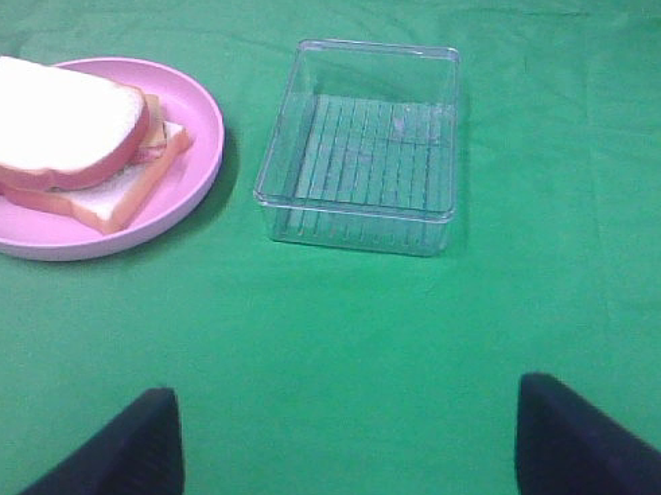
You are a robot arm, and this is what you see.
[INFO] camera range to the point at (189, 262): 458 millimeters.
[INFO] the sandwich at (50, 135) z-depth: 472 millimeters.
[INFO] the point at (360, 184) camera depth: 508 millimeters.
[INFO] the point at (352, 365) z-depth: 406 millimeters.
